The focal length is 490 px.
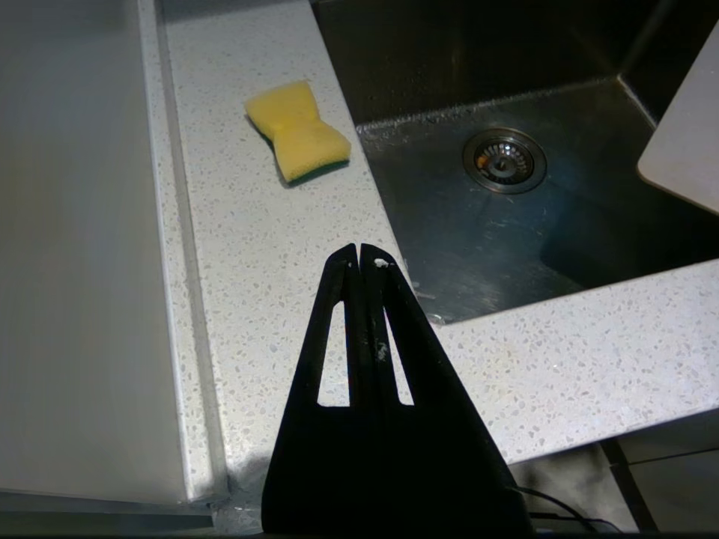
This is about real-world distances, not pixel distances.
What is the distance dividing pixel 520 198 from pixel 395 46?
0.856ft

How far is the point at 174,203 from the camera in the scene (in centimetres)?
34.5

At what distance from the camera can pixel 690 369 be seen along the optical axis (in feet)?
1.152

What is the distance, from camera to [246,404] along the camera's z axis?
1.043 ft

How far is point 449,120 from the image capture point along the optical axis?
0.735 m

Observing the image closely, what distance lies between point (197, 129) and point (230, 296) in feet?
0.551

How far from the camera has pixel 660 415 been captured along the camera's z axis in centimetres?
33.4

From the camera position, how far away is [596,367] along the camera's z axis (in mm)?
348

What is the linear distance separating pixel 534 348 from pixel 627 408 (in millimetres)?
68

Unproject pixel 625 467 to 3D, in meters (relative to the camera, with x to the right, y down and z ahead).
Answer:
(0.550, 0.412, 1.042)

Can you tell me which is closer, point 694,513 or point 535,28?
point 535,28

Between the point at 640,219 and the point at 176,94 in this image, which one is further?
the point at 640,219

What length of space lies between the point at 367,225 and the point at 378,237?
13 millimetres

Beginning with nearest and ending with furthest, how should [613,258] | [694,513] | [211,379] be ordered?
[211,379] < [613,258] < [694,513]

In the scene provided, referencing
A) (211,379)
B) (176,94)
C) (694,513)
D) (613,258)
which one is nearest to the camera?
(211,379)

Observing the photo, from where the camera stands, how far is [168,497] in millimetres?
235

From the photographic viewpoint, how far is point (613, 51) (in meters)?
0.741

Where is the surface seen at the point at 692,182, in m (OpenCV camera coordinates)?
(0.277, -0.073, 0.426)

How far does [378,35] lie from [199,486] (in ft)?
1.820

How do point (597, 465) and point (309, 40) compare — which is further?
point (597, 465)

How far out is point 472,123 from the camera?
0.733 meters

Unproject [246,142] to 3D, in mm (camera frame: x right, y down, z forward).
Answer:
(-98, -111, 420)

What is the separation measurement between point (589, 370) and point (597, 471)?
36.39 inches
